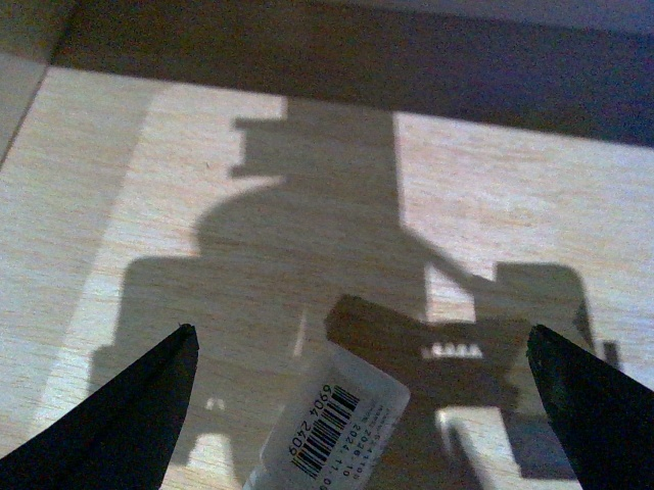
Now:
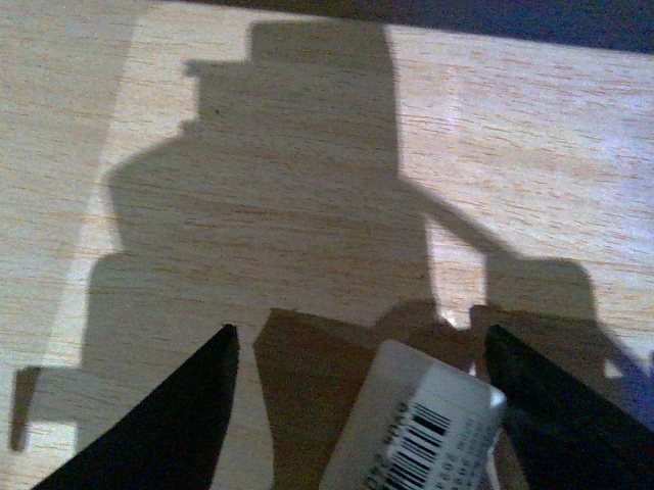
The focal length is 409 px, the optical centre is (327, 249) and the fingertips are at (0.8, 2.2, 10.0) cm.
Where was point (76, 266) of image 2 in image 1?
[90, 280]
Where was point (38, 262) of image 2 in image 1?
[62, 276]
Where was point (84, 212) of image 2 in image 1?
[101, 239]
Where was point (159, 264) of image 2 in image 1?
[153, 281]
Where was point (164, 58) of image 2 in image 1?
[171, 124]
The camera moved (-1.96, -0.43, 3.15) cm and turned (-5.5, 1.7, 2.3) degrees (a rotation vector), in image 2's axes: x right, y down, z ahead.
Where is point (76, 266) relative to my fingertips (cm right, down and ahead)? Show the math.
In image 1: (90, 280)
Lens distortion: small
Corrected for the turn = (90, 280) rotated by (5.5, -1.7, -2.3) degrees = (75, 251)
Shift in y = 251 - 266 = -15 px
Pixels from centre = 251 - 249 = 2 px
Depth = (focal length · move down - pixels from centre · move ahead) / shift = (409 · (-0.43) - 2 · 3.15) / (-15) = (-175.87 - 6.3) / (-15) = -182.17 / (-15) = 12.1 cm
Right of the camera = (x - centre x) · depth / focal length = (76 - 327) · 12.1 / 409 = -7.4 cm
Down from the camera = (y - centre y) · depth / focal length = (266 - 249) · 12.1 / 409 = 0.5 cm
From the fingertips = (right, down, depth) - fingertips = (-7.4, 0.5, 12.1) - (0.8, 2.2, 10.0) = (-8.2, -1.7, 2.1) cm
Between the fingers? no
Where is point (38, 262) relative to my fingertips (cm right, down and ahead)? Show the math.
In image 1: (62, 276)
Lens distortion: small, but the point shifts too little to triangulate reliably
Depth ≈ 11.5 cm
Right of the camera = (x - centre x) · depth / focal length = (38 - 327) · 11.5 / 409 = -8.1 cm
Down from the camera = (y - centre y) · depth / focal length = (262 - 249) · 11.5 / 409 = 0.4 cm
From the fingertips = (right, down, depth) - fingertips = (-8.1, 0.4, 11.5) - (0.8, 2.2, 10.0) = (-8.9, -1.8, 1.5) cm
Between the fingers? no
